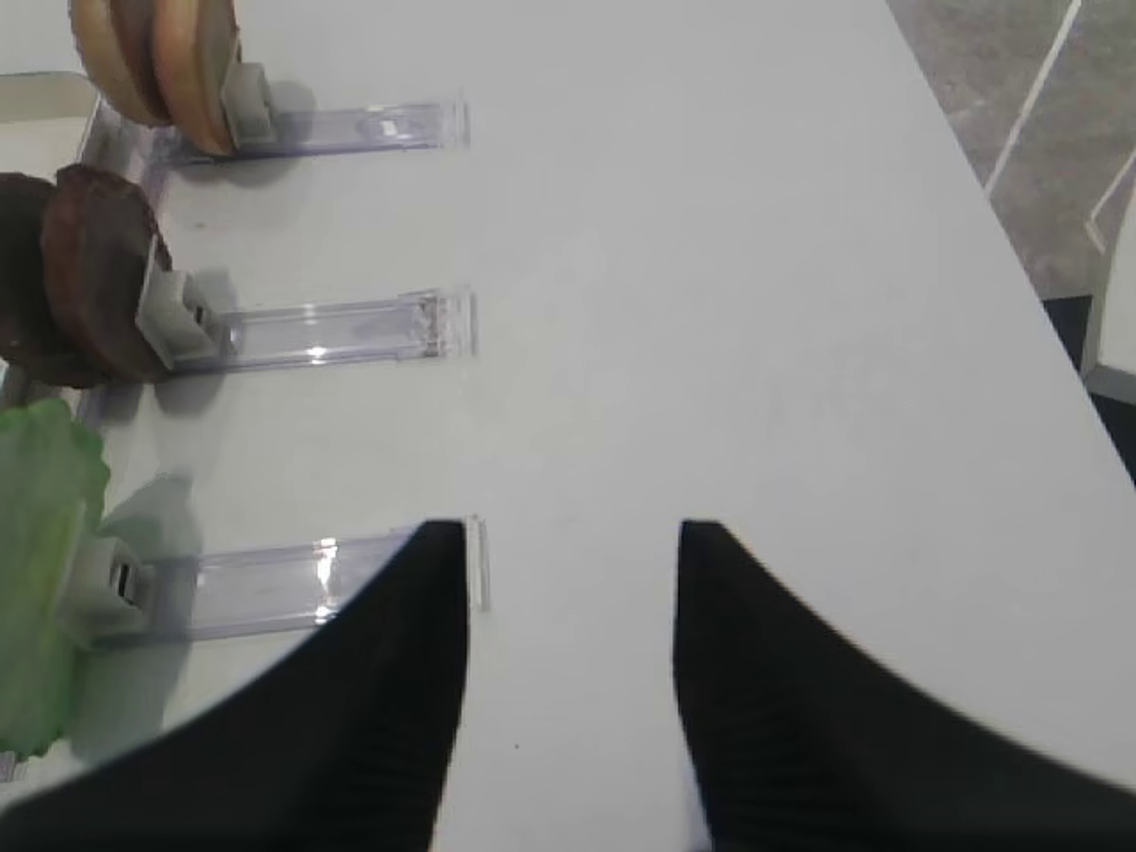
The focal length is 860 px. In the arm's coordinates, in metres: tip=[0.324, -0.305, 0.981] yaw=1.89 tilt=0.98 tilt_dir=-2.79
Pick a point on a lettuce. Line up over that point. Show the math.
Lettuce: pixel (54, 471)
Going straight down, the gripper lands at: (594, 847)
Error right in the image ≈ -0.181 m
Error up in the image ≈ 0.107 m
Image right, in the arm's axes = (cos(yaw), sin(yaw)) = (cos(1.89), sin(1.89)) = (-0.314, 0.949)
Image up, in the arm's axes = (-sin(yaw), cos(yaw)) = (-0.949, -0.314)
Move = error right × image right + error up × image up = -0.181 × (-0.314, 0.949) + 0.107 × (-0.949, -0.314) = (-0.045, -0.205) m
Goal = tip + move = (0.324, -0.305) + (-0.045, -0.205) = (0.279, -0.510) m
Distance to move = √((-0.045)² + (-0.205)²) = 0.210 m
Already lined up (within 0.02 m)? 0.210 ≥ 0.02, so no
